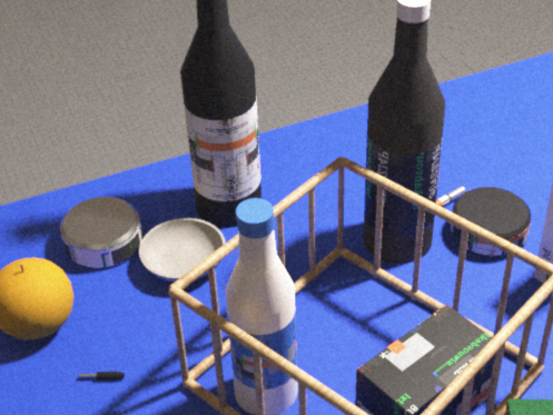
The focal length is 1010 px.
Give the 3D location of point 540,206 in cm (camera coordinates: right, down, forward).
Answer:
(30.1, -0.1, 114.4)

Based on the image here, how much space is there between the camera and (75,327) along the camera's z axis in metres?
1.030

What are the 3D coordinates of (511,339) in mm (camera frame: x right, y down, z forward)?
(234, 132, 998)

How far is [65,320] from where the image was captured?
3.300 ft

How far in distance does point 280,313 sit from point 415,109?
0.801ft

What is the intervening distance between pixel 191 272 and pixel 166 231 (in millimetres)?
225

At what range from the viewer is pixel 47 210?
1.165m

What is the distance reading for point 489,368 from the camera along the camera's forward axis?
2.982 ft

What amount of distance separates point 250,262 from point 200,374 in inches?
7.61

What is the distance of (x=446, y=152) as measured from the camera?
1.221m

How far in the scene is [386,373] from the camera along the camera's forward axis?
880 millimetres

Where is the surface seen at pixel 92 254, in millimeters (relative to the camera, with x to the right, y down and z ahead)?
(-194, 49, 1074)

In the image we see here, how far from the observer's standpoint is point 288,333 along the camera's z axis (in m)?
0.879

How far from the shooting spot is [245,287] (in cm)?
84.1

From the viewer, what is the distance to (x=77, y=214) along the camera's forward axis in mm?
1107
